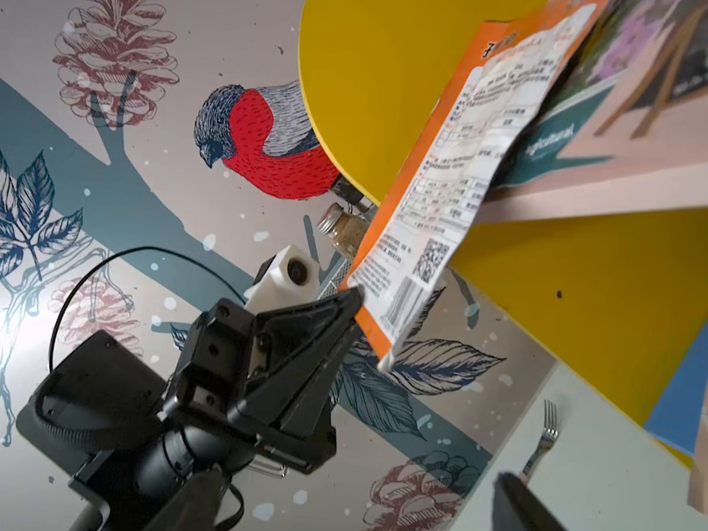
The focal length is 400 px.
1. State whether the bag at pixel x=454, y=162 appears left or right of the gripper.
The answer is right.
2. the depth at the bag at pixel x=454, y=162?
The camera is 184 mm from the bag at pixel x=454, y=162.
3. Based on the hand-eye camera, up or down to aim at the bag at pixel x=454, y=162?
Move the hand up.
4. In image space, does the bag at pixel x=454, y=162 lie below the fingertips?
No.
